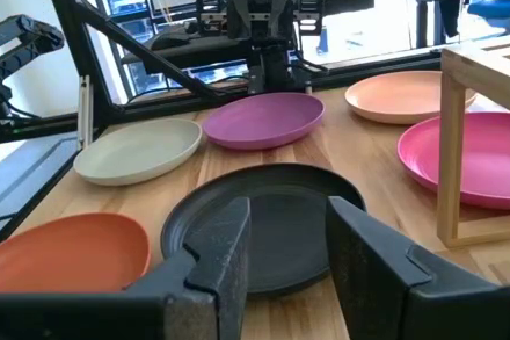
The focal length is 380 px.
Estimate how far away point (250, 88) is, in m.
0.747
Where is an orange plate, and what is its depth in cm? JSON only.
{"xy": [82, 253], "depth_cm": 38.5}
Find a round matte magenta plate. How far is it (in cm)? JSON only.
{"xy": [266, 120], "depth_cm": 63.9}
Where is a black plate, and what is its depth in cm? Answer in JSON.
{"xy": [286, 188], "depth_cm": 42.8}
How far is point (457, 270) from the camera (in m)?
0.064
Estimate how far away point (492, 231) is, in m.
0.321
